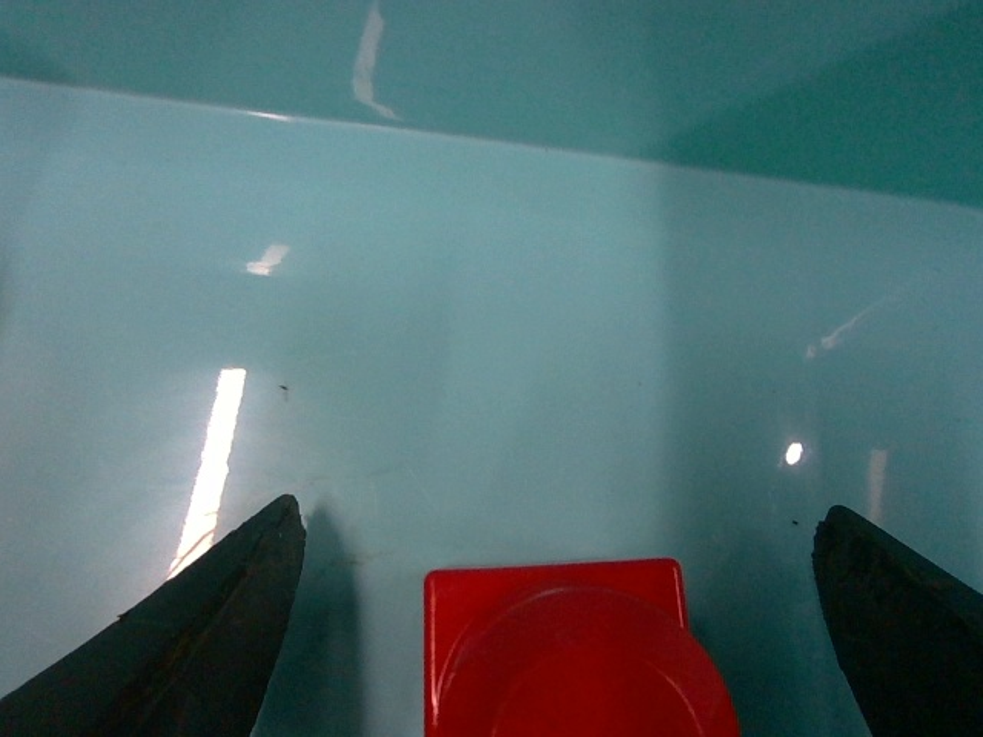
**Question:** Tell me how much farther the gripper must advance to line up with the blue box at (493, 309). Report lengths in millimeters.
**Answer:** 32 millimeters from the fingertips.

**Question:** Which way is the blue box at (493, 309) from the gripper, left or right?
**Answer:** Left.

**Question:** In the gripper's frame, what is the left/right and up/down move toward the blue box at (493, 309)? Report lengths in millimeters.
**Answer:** You'd move 11 millimeters left and 25 millimeters up.

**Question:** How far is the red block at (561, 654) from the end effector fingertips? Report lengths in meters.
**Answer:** 0.035 meters.

